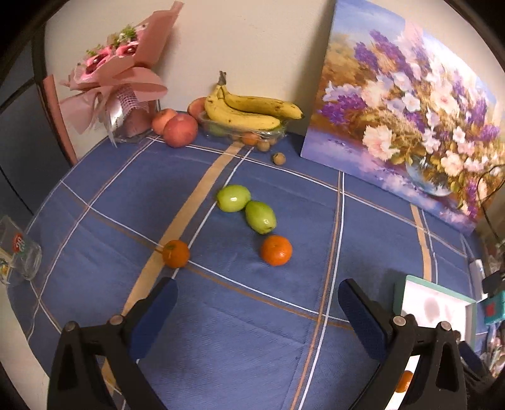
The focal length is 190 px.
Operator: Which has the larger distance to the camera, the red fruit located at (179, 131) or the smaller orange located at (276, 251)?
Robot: the red fruit
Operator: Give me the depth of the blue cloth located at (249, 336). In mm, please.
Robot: 197mm
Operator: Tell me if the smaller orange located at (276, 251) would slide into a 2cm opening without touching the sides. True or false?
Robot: false
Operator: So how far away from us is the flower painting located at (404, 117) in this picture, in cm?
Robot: 26cm
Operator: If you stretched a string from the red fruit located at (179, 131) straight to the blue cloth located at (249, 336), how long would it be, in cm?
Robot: 38cm
